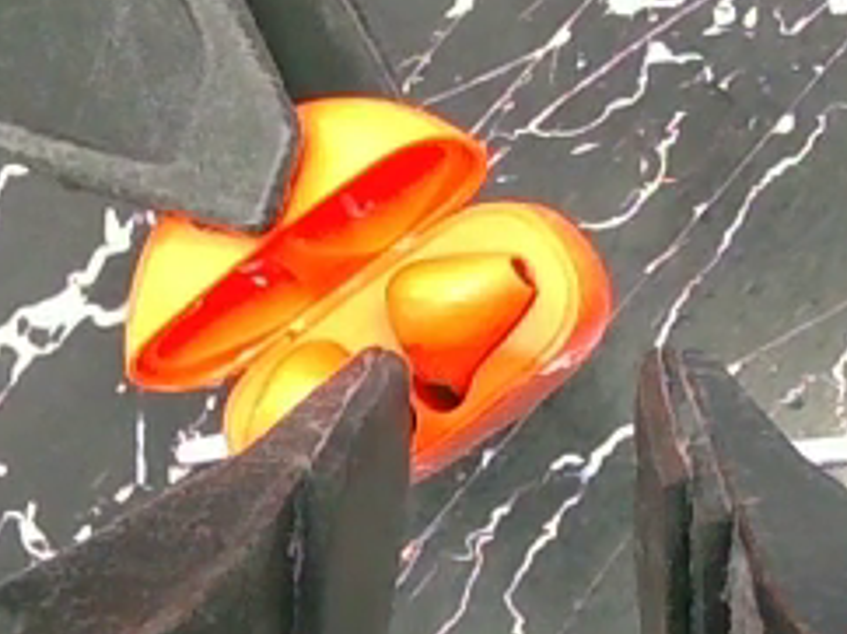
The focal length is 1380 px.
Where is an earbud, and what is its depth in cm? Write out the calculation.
Position in the image: (456, 306)
Opposite edges: (399, 274), (495, 346)
Apparent span = sqrt((495 - 399)^2 + (346 - 274)^2) = 120 px
Real span: about 1.3 cm
Depth = focal length * real span / apparent span = 1380 * 1.3 / 120 = 14.9 cm
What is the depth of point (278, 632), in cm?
8.7
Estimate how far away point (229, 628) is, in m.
0.08
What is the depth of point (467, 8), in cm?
38.0
